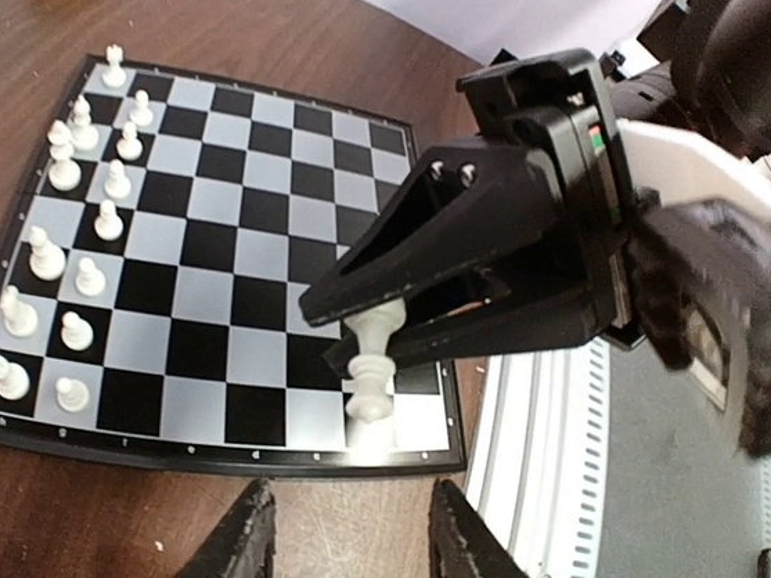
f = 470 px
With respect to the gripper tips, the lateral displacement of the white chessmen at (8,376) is 161 mm left.
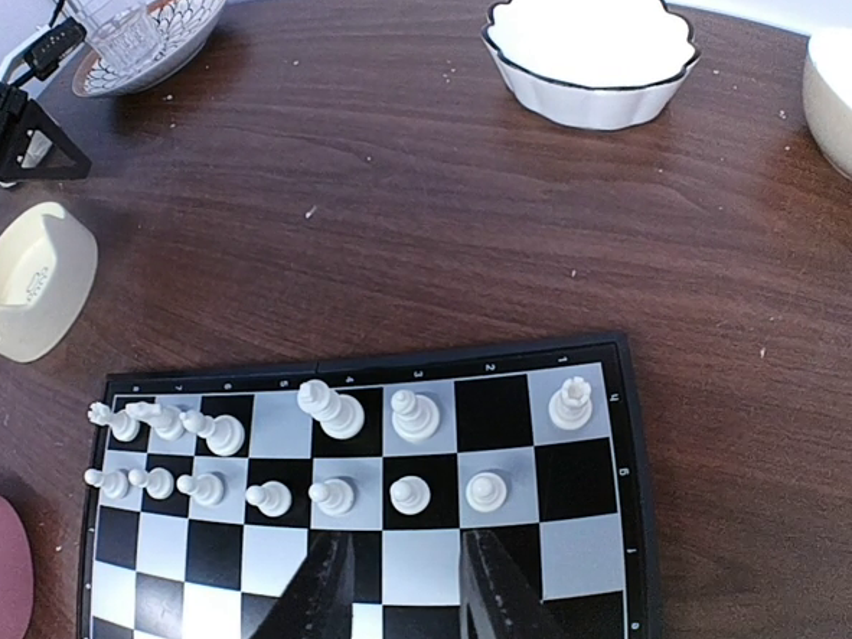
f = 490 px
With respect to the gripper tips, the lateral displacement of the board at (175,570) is 107 mm left.
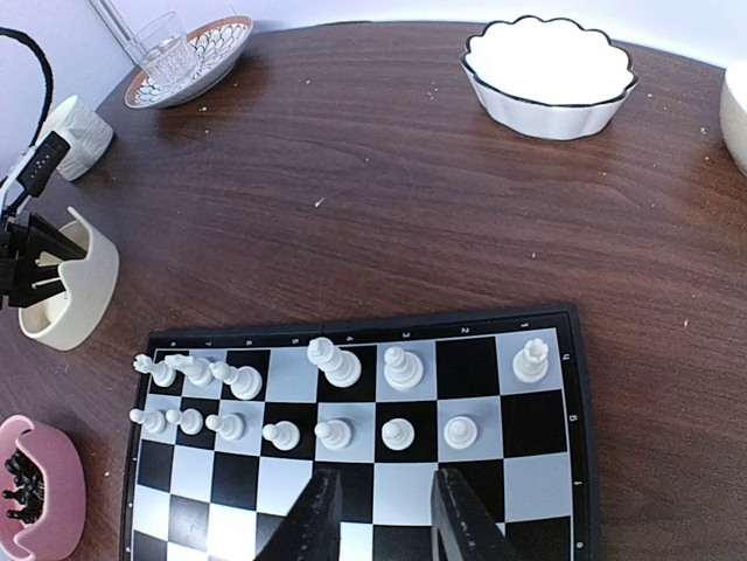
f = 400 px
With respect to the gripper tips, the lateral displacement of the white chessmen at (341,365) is 21 mm left.
